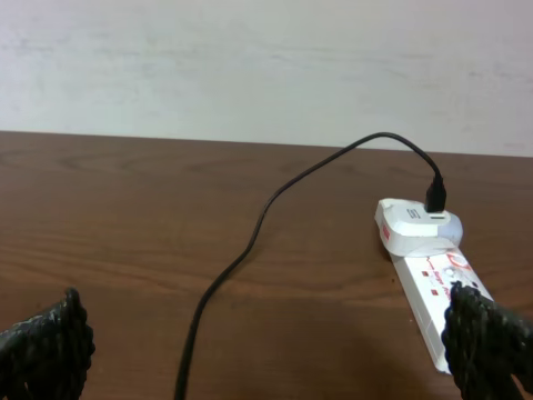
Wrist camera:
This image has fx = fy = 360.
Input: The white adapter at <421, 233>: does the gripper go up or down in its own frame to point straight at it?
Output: down
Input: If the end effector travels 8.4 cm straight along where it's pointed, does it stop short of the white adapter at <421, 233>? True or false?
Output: true
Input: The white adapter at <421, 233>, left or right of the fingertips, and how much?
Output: right 14.1 cm
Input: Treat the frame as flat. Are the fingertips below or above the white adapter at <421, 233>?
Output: below
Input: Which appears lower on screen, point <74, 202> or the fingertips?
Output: the fingertips
